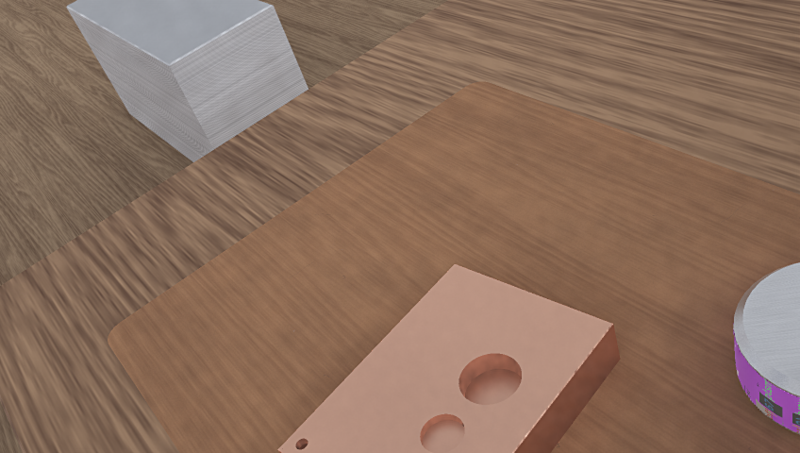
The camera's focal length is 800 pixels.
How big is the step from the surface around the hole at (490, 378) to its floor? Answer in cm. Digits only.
1.2

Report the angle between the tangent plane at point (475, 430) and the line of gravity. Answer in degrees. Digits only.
90

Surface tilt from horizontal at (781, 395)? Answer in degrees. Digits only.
90

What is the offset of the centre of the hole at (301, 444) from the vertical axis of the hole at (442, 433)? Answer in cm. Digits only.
7.2

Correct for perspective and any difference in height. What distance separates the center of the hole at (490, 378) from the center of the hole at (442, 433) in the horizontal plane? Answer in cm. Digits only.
3.7

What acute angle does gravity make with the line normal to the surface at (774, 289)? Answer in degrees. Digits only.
0

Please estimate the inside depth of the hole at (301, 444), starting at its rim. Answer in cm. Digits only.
0.4

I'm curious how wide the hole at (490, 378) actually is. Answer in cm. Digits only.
3.1

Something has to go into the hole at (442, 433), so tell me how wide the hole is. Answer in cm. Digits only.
2.2

